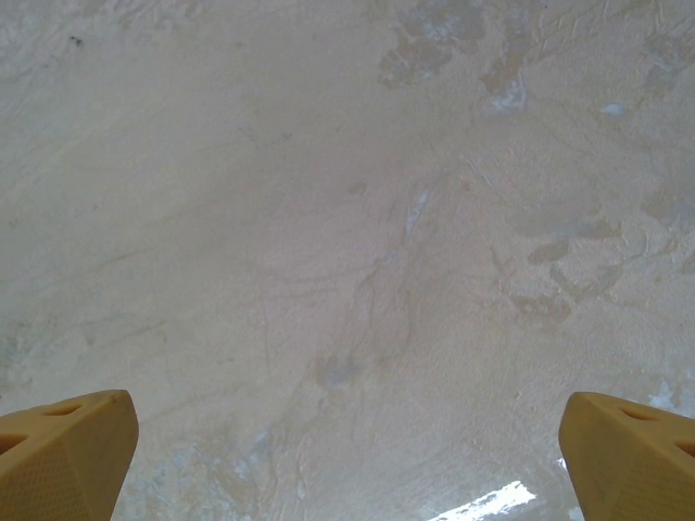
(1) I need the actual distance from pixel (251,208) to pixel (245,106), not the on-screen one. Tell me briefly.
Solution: They're about 2.3 inches apart.
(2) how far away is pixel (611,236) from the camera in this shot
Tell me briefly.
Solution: Around 7.7 inches.
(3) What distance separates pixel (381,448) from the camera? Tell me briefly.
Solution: Looks like 8.2 inches.
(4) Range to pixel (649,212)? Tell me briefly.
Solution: That's 7.6 inches.
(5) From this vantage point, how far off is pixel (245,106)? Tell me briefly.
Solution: Estimated at 9.3 inches.
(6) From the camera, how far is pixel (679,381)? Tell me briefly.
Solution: It's roughly 7.3 inches from the lens.
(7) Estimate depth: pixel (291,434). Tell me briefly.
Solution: About 8.6 inches.
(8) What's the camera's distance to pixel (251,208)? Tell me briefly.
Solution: Around 9.1 inches.
